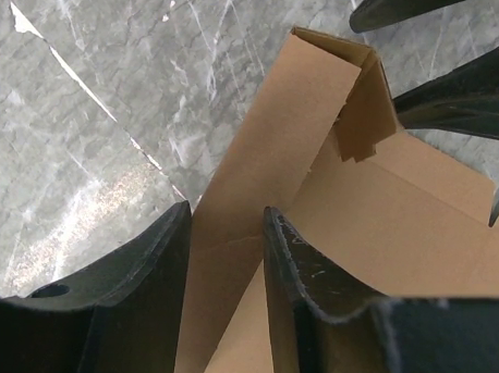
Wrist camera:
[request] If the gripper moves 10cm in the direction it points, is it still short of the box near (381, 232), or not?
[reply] no
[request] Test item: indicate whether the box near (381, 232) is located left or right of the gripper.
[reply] Looks like right.
